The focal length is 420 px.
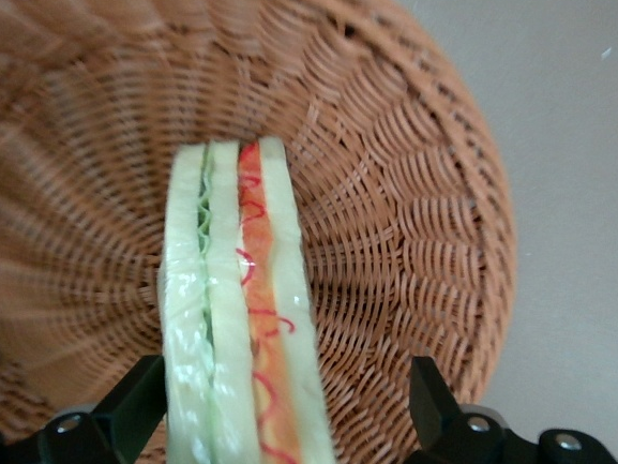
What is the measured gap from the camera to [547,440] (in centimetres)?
9.5

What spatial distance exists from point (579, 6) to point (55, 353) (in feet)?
1.035

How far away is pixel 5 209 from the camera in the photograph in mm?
198

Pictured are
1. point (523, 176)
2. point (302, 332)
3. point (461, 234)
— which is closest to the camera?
point (302, 332)

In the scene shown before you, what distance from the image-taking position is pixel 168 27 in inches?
6.79

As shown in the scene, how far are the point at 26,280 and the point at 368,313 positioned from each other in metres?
0.173

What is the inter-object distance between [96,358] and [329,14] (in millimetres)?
201

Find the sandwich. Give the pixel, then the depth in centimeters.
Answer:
[244,320], 14.2 centimeters

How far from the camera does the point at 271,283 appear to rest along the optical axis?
151 mm

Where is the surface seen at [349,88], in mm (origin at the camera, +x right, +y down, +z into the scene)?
(17, -61, 176)

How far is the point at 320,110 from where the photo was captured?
0.636 feet

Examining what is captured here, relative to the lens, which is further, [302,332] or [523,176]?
[523,176]

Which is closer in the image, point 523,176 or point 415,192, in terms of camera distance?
point 415,192

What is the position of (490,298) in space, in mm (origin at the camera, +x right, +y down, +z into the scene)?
(78, 29, 177)

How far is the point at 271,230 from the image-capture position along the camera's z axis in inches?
6.33

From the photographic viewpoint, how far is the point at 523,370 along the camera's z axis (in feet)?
0.834

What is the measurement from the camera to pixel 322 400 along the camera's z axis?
0.457 feet
